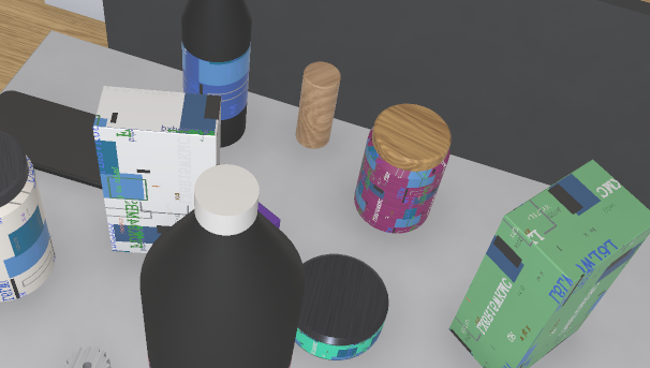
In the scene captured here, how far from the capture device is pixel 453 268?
747 mm

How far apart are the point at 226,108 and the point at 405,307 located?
241 mm

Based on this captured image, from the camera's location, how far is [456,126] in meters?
0.976

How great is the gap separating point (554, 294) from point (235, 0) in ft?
1.125

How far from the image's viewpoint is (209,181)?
387 mm

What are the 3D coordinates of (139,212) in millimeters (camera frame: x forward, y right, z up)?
(672, -149, -23)

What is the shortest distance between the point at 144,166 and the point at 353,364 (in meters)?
0.232

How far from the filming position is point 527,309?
0.602 meters

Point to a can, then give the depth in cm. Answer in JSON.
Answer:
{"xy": [340, 307], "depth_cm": 67.0}

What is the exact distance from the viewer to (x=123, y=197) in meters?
0.656

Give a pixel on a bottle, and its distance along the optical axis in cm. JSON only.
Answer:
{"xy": [221, 308], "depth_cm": 41.0}

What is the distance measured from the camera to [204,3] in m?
0.675

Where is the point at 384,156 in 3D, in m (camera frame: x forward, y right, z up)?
(0.689, 0.050, 0.023)

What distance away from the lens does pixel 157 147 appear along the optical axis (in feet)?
1.992

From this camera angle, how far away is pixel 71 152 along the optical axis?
767mm

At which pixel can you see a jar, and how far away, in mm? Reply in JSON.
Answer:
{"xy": [402, 167], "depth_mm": 687}

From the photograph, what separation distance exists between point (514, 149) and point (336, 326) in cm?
41.3
